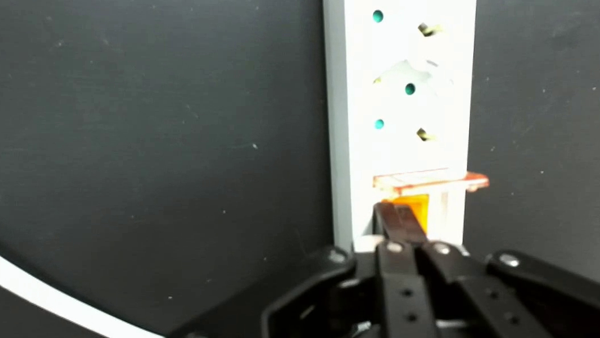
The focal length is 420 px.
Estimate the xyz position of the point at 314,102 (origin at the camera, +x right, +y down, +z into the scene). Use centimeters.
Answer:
(0.7, -3.0, 19.0)

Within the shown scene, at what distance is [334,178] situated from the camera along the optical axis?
0.194 metres

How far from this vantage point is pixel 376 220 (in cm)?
15.8

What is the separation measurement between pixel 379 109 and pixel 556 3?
10.7 centimetres

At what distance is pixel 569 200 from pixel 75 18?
25.5 centimetres

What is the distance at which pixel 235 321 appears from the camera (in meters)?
0.093

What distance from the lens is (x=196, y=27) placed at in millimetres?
175

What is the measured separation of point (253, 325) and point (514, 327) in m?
0.055

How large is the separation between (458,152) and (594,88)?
99 mm

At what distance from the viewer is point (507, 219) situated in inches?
8.70

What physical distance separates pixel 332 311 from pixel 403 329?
41 mm

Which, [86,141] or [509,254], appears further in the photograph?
[86,141]

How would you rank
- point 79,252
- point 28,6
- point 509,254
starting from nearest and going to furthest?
point 509,254 → point 28,6 → point 79,252

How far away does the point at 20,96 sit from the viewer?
172 mm

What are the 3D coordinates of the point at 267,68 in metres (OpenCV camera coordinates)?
(-0.014, -0.043, 0.183)

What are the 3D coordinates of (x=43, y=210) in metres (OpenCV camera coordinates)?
(-0.110, 0.018, 0.184)

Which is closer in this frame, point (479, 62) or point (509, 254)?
point (509, 254)

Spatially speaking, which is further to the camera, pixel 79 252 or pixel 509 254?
pixel 79 252

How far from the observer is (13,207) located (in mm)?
182

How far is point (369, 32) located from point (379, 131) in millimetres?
39

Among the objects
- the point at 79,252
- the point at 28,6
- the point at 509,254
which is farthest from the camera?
the point at 79,252

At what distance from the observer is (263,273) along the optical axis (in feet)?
0.679

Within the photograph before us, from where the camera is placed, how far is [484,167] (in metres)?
0.211
